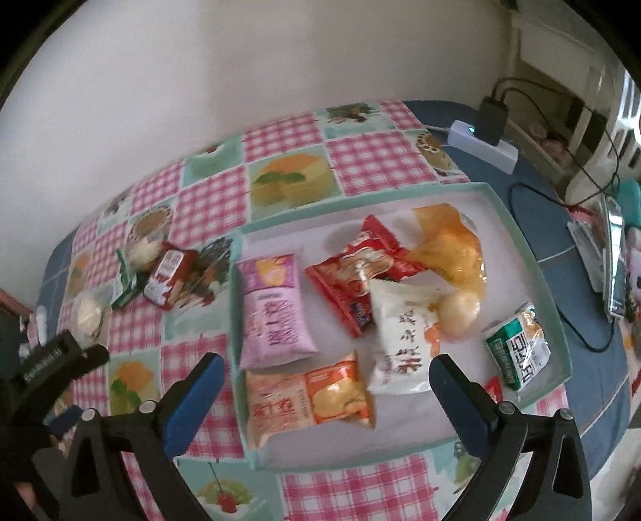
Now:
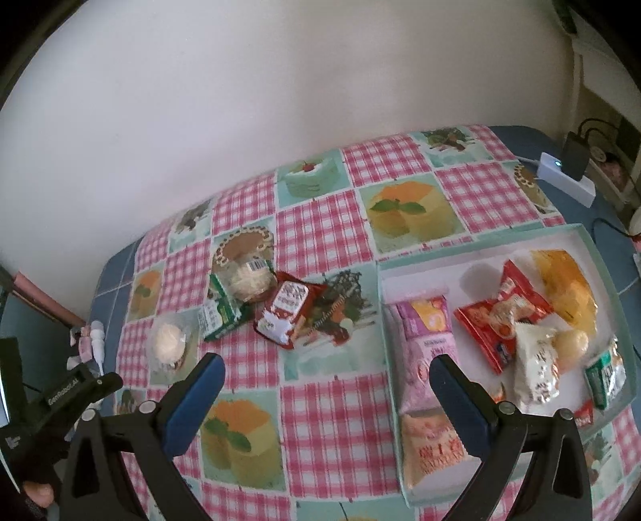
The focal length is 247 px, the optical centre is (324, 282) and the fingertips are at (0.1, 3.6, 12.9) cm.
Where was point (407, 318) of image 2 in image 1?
[247, 274]
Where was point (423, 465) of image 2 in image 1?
[256, 424]
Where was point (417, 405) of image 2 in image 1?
[254, 360]
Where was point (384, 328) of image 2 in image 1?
[234, 286]
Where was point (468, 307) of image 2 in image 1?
[320, 265]
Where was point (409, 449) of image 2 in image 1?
[249, 407]
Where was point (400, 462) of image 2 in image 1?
[241, 420]
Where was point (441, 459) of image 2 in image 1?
[272, 419]
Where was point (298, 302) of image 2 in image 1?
[174, 267]
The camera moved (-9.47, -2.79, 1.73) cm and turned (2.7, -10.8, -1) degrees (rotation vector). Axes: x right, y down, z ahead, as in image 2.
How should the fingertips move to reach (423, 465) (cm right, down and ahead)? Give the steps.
Match in image 1: (256, 424)
Lens distortion: too large to triangulate
Depth by eye ≈ 13.6 cm
Right of the camera ≈ 7.4 cm
Down from the camera ≈ 13.7 cm
Offset = (right, down, depth) - fingertips = (7.4, 13.7, 13.6) - (0.1, 3.6, 12.9) = (7.3, 10.1, 0.7) cm
Between the fingers? no
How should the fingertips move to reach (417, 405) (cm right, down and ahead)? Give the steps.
Match in image 1: (254, 360)
Lens distortion: too large to triangulate
Depth by eye ≈ 16.7 cm
Right of the camera ≈ 7.2 cm
Down from the camera ≈ 9.7 cm
Offset = (right, down, depth) - fingertips = (7.2, 9.7, 16.7) - (0.1, 3.6, 12.9) = (7.1, 6.1, 3.8) cm
Between the fingers? no
